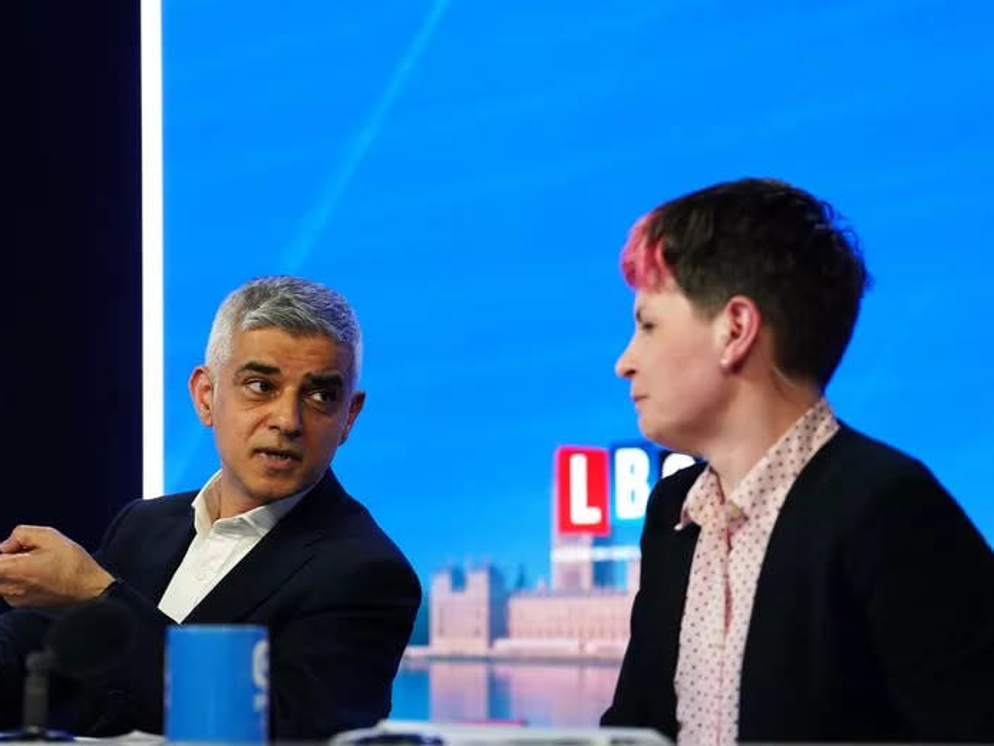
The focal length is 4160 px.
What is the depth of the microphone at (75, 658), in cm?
383.8
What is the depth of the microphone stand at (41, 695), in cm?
390.2
